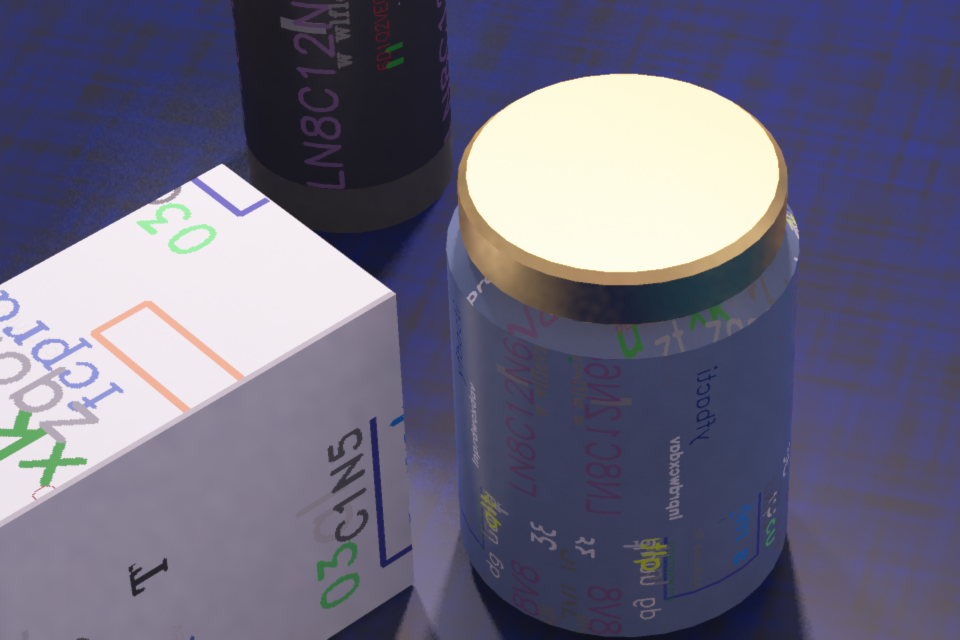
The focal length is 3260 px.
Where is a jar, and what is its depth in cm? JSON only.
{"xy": [623, 353], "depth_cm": 68.6}
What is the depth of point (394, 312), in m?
0.71
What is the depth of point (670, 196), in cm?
69.5
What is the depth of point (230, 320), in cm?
69.9
